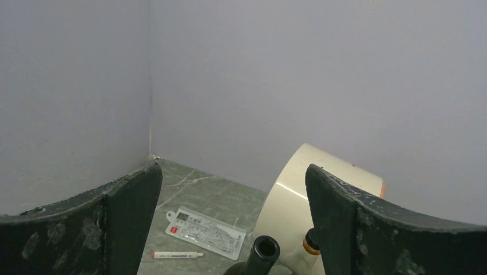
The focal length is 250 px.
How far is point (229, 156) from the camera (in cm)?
70.9
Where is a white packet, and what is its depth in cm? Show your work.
Pixel: (193, 227)
Edge pixels: (166, 217), (241, 245)
Span in the image = √((241 − 166)² + (245 − 217)²) = 80 px
True span ≈ 18.9 cm
Distance = focal length × true span ÷ span in the image = 250 × 18.9 ÷ 80 = 59.1 cm
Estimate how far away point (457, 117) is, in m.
0.513
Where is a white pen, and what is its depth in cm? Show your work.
Pixel: (158, 255)
Edge pixels: (151, 254), (204, 254)
Span in the image = 204 − 151 = 53 px
True span ≈ 10.9 cm
Distance = focal length × true span ÷ span in the image = 250 × 10.9 ÷ 53 = 51.4 cm
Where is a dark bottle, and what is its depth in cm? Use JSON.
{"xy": [264, 250], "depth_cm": 26.9}
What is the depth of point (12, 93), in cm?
31.0
